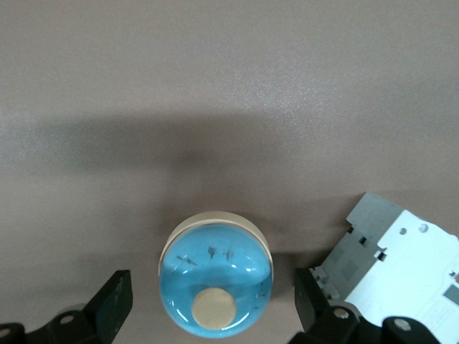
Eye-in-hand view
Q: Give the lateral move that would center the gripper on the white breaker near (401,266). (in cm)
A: 8.8 centimeters to the right, more or less.
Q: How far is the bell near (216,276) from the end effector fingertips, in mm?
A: It's 41 millimeters.
